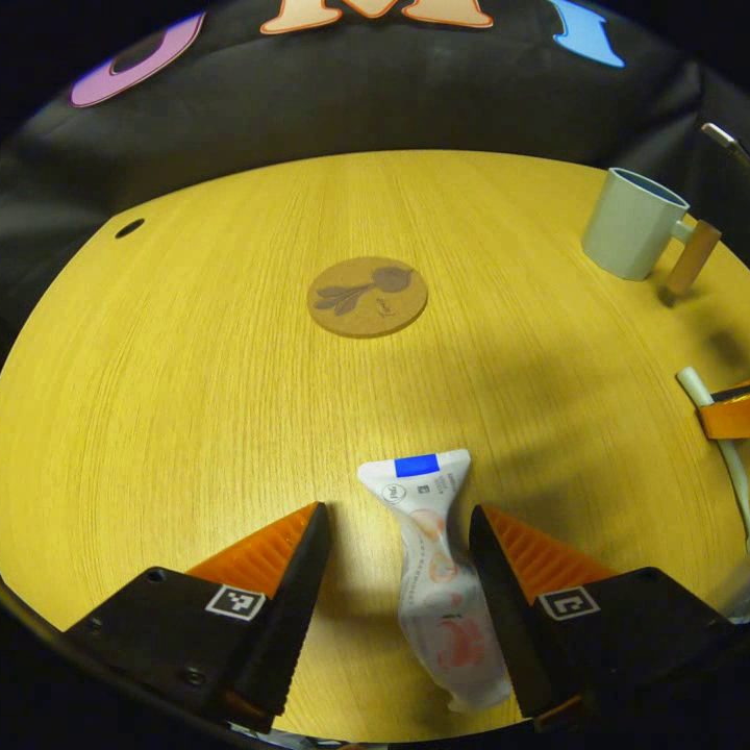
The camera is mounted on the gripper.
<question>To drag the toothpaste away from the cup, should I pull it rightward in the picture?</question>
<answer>no</answer>
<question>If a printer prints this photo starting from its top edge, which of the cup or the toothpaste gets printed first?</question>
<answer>the cup</answer>
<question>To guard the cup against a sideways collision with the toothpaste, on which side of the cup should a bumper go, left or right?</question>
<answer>left</answer>
